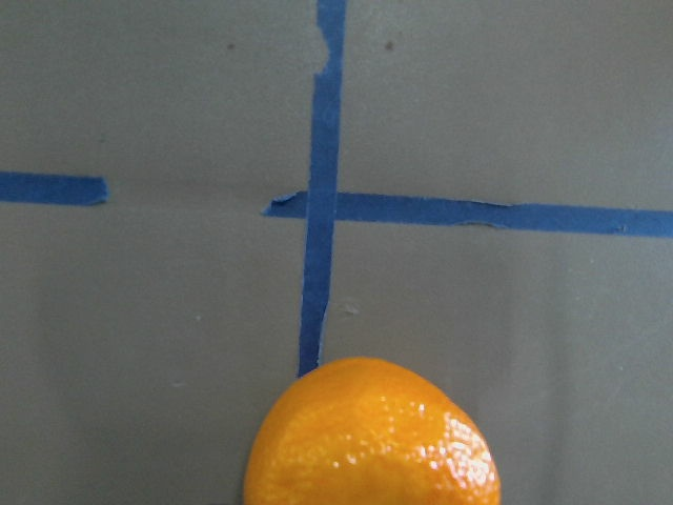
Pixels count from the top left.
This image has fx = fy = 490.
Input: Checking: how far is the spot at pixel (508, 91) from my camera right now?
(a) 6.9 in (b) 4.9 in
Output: (a) 6.9 in
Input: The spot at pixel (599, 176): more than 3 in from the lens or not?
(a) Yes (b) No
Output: (a) Yes
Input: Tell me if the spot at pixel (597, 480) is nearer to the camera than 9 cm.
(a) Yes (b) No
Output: (b) No
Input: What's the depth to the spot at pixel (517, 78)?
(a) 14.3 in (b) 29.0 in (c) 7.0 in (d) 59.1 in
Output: (c) 7.0 in
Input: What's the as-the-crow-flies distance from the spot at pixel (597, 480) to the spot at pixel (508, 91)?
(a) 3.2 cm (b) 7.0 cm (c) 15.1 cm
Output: (c) 15.1 cm
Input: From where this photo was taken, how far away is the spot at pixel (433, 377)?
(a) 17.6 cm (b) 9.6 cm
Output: (a) 17.6 cm
